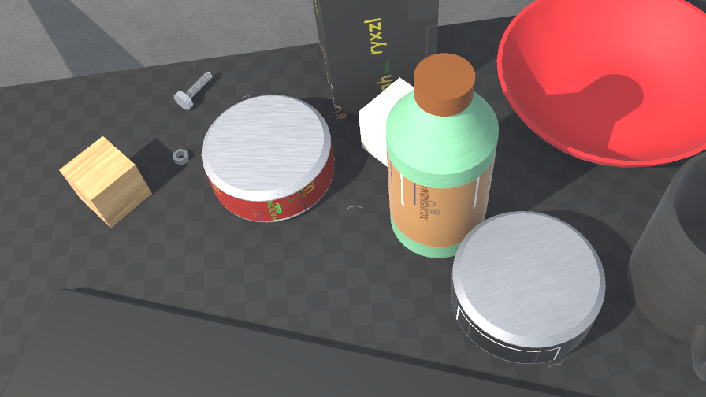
From the camera, how far is the spot at pixel (588,42)? about 52.7 cm
From the camera's viewpoint, is the bottle at (440,157) closer in than the bolt at (187,96)? yep
Where along the depth axis is the spot at pixel (675,20), counting from the camera? about 50.5 cm
